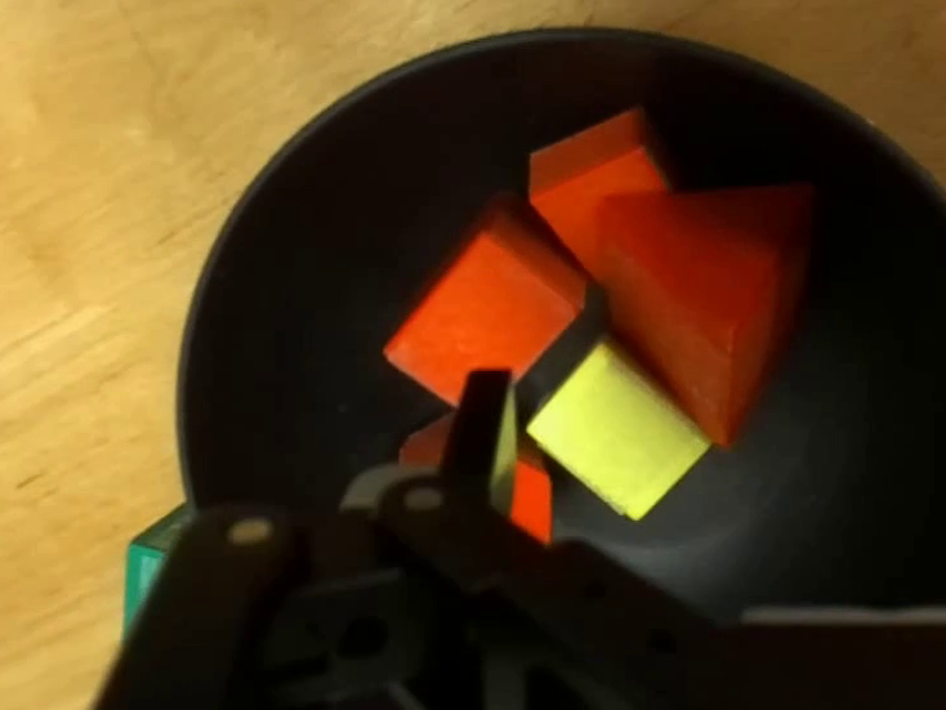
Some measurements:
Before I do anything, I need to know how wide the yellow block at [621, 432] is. 3.6 cm wide.
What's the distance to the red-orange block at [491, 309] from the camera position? 20.5 cm.
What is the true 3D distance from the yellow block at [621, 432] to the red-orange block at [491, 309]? 4.0 cm
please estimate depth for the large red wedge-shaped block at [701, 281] It's about 19.1 cm away.
